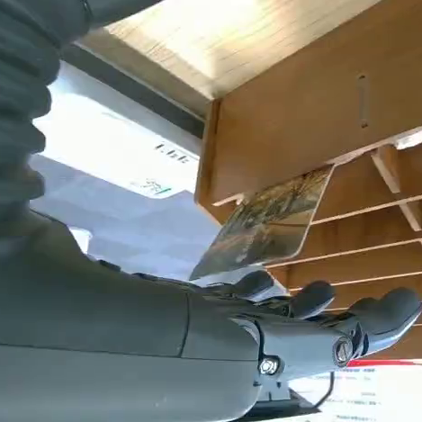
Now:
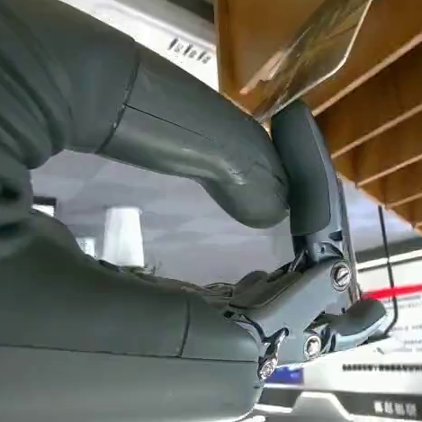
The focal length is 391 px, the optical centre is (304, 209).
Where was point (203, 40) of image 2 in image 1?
[187, 149]
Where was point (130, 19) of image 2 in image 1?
[128, 126]
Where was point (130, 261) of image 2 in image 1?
hidden
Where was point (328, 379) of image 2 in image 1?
out of view
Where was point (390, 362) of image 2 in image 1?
out of view
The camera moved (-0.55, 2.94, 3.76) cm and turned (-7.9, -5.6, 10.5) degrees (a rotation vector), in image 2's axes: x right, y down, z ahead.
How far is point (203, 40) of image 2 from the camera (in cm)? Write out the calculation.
Same point in image 1: (187, 149)
Lens distortion: small
With the camera's turn undone = (187, 149) rotated by (7.9, 5.6, -10.5) degrees = (211, 114)
Parallax in y = 114 − 40 = 74 px
Pixels from centre = 114 − 209 = -95 px
Depth = (focal length × move down − pixels from centre × move ahead) ÷ parallax = (391 × 2.94 − (-95) × 3.76) ÷ 74 = (1149.54 − (-357.2)) ÷ 74 = 1506.74 ÷ 74 = 20.4 cm
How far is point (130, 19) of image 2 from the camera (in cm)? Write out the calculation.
Same point in image 1: (128, 126)
Lens distortion: small
With the camera's turn undone = (128, 126) rotated by (7.9, 5.6, -10.5) degrees = (150, 103)
Parallax in y = 103 − 19 = 84 px
Pixels from centre = 103 − 209 = -106 px
Depth = (focal length × move down − pixels from centre × move ahead) ÷ parallax = (391 × 2.94 − (-106) × 3.76) ÷ 84 = (1149.54 − (-398.56)) ÷ 84 = 1548.1 ÷ 84 = 18.4 cm
